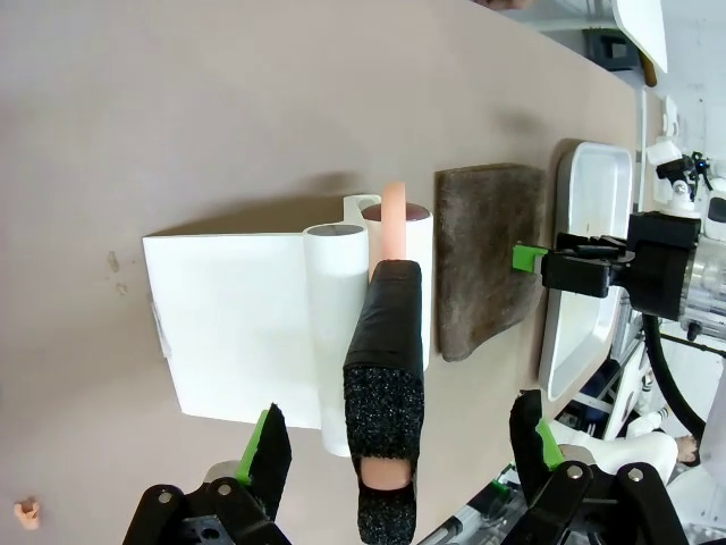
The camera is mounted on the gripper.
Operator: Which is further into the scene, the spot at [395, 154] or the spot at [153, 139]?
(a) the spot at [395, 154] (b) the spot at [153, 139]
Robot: a
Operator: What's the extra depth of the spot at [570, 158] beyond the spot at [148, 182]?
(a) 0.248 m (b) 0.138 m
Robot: a
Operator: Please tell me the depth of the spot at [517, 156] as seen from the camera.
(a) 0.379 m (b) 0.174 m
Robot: a
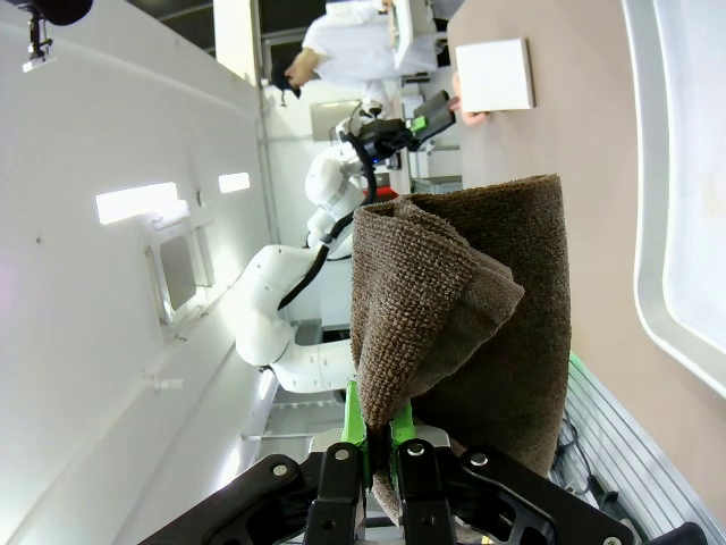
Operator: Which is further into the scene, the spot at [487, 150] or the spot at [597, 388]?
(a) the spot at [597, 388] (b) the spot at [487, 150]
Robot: b
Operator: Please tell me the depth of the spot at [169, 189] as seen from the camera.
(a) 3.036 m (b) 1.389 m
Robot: a
